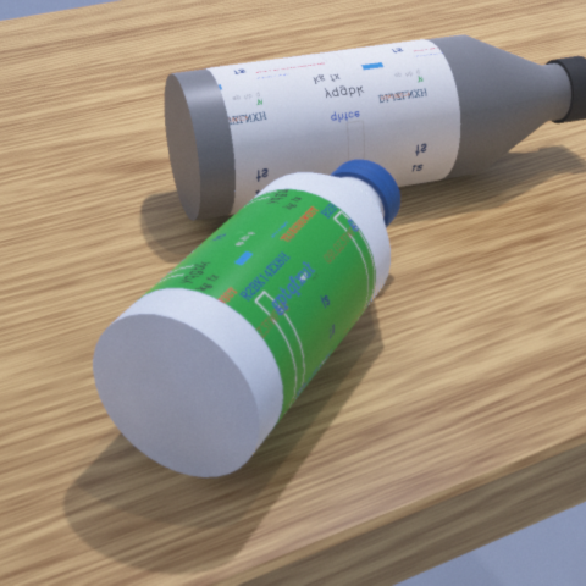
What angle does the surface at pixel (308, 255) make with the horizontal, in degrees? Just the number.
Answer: 38
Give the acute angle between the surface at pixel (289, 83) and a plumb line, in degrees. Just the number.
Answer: 61
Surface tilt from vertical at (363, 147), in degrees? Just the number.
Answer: 3
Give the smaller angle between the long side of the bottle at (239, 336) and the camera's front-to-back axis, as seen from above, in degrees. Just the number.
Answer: 25
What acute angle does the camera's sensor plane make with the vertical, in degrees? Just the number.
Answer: 31
